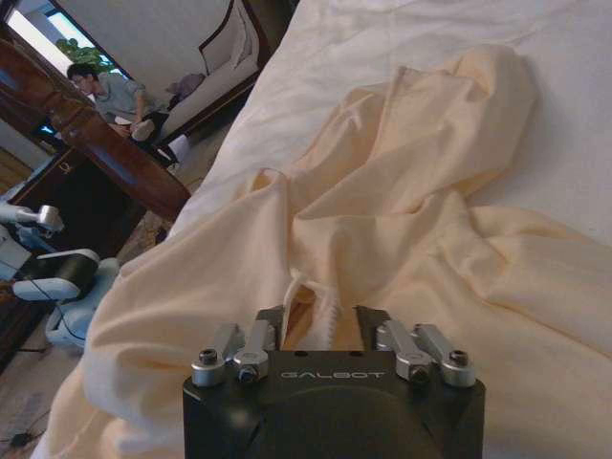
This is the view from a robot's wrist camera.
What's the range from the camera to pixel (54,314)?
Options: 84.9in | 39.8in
84.9in
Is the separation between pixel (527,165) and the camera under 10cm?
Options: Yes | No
No
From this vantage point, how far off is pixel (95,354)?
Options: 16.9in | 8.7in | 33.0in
8.7in
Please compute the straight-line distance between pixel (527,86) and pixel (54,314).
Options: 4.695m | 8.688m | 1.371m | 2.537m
2.537m
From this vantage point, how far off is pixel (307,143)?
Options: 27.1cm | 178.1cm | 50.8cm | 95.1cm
50.8cm
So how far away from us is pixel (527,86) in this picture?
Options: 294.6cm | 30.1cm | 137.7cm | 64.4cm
30.1cm
